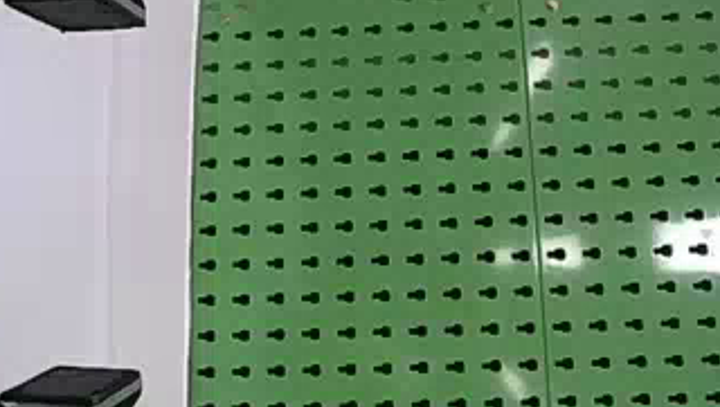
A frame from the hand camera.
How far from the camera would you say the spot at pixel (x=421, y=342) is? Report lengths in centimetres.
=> Approximately 67.7 centimetres.
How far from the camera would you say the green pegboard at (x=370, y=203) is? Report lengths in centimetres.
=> Approximately 70.6 centimetres.
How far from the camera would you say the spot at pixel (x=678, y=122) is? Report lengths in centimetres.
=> Approximately 69.4 centimetres.
